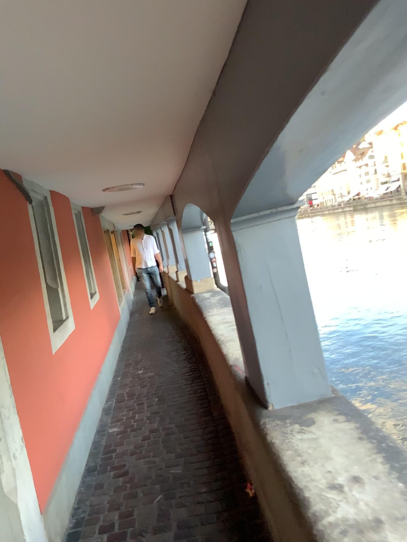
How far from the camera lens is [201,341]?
4137mm

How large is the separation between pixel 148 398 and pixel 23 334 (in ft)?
7.02

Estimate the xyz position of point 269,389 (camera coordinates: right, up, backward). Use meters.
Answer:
(0.30, -0.56, -2.00)

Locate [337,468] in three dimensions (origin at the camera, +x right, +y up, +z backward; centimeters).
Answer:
(43, -66, -145)

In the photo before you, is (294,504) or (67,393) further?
(67,393)

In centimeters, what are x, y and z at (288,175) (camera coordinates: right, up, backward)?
(28, 29, -145)

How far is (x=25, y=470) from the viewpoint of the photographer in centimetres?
201

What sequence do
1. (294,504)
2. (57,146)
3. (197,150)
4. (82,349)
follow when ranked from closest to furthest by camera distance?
(294,504) → (57,146) → (197,150) → (82,349)

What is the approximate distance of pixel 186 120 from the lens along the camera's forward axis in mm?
1977

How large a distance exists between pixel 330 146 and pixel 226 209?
2.38 feet

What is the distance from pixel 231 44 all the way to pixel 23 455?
6.16ft

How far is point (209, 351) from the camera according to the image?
3820 mm

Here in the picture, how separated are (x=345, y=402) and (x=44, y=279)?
214 cm

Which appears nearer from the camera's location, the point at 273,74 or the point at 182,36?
the point at 273,74

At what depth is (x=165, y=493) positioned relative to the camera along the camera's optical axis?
2.62 meters

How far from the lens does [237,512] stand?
7.62 ft

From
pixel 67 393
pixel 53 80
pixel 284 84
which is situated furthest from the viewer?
pixel 67 393

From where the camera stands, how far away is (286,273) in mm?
1950

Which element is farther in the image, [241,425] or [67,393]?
[67,393]

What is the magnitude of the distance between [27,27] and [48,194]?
107 inches

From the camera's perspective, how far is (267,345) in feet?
6.63

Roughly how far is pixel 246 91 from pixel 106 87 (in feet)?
1.59

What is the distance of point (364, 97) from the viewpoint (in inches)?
35.2
